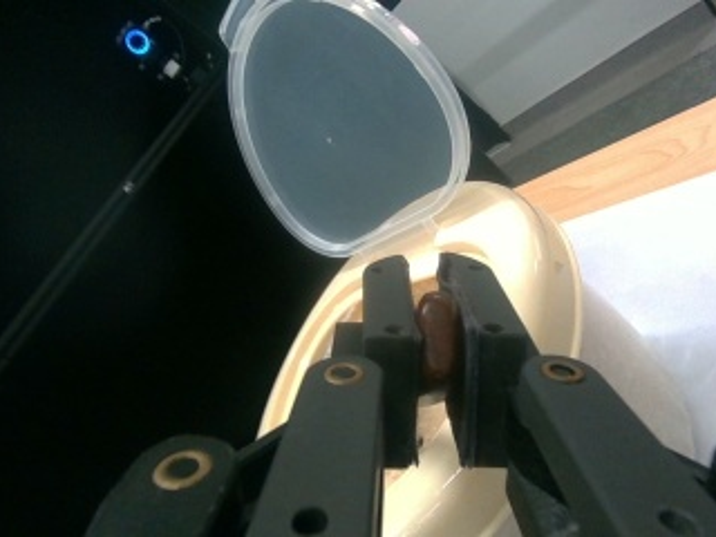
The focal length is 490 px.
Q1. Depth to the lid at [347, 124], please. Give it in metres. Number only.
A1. 0.241

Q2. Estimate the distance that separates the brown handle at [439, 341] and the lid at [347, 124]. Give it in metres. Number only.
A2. 0.175

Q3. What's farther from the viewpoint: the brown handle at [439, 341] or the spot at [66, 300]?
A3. spot at [66, 300]

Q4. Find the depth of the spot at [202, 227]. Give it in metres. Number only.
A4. 1.315

